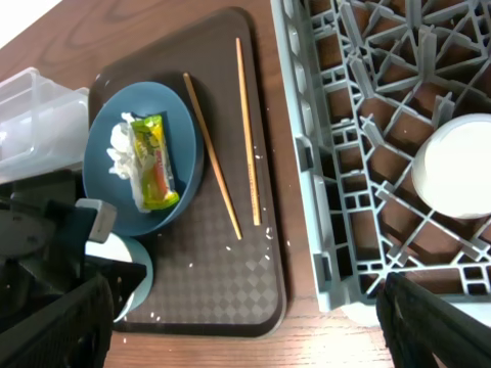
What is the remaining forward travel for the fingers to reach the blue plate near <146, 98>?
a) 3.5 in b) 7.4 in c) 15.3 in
c
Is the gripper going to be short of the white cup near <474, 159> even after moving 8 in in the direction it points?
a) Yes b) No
b
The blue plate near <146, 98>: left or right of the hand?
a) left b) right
a
